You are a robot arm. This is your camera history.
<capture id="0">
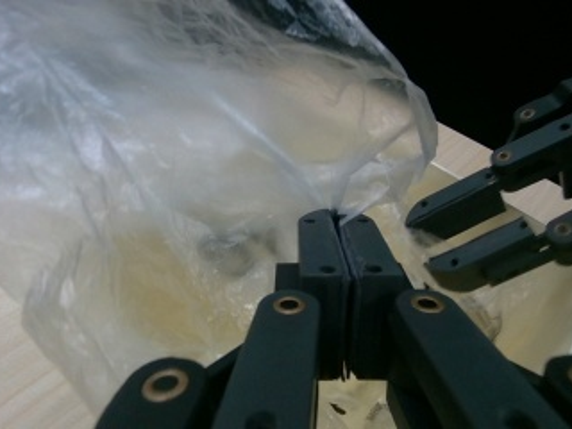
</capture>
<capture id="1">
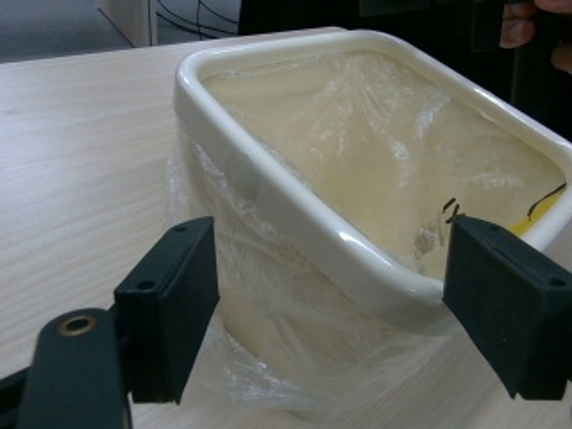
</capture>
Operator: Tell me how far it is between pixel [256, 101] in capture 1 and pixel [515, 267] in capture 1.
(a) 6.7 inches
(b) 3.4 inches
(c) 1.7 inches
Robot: a
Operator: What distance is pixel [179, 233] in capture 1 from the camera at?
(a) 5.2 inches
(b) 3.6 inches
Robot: b
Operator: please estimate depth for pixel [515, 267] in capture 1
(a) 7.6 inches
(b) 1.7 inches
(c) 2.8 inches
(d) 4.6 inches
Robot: c
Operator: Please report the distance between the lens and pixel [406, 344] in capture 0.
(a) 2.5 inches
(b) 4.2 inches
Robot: a
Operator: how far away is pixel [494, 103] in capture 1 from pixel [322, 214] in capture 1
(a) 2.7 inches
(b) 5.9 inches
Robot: b
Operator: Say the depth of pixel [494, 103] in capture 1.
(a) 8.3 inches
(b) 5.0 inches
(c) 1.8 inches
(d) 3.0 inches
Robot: a
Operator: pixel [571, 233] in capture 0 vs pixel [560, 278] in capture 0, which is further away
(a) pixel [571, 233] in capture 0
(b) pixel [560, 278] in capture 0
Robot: b
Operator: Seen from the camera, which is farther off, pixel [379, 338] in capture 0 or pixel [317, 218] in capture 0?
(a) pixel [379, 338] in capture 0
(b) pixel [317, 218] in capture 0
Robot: b
